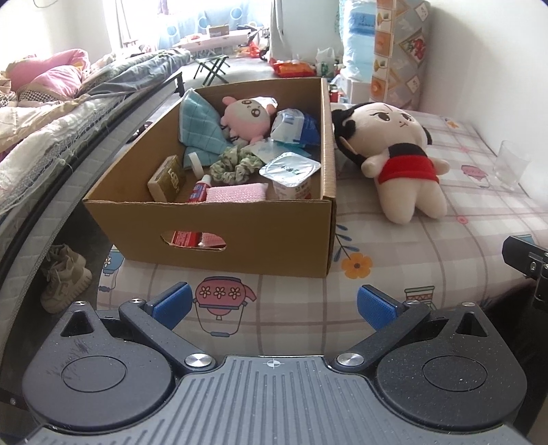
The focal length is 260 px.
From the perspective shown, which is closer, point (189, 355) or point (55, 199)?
point (189, 355)

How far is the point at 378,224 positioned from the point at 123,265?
343 mm

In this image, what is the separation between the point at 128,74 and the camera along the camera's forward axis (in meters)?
0.735

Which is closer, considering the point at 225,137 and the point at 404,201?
the point at 404,201

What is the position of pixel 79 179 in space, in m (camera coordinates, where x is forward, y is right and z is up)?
(0.639, -0.630, 0.152)

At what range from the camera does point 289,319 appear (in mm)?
252

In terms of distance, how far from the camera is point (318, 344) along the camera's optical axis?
0.248 metres

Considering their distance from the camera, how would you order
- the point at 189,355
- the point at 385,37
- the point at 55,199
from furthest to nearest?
the point at 385,37 > the point at 55,199 > the point at 189,355

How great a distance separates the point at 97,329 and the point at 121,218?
0.210 m

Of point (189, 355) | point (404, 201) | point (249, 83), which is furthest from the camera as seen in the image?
point (249, 83)

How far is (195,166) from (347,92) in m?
0.946

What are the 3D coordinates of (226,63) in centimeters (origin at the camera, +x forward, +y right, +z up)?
(262.9, -59.8, 198.0)

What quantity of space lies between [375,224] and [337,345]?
153 millimetres

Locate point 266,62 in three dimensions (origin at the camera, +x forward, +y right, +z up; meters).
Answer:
(2.553, -0.100, 1.904)

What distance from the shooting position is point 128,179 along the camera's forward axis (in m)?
0.308

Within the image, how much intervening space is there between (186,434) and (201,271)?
0.855 ft

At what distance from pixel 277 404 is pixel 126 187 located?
1.115 ft

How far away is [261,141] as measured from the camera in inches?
17.27

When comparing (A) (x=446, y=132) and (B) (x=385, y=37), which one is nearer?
(A) (x=446, y=132)

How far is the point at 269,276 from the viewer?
27.6cm

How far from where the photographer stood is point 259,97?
469mm

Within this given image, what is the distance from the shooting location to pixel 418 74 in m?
0.677

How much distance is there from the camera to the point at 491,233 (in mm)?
267
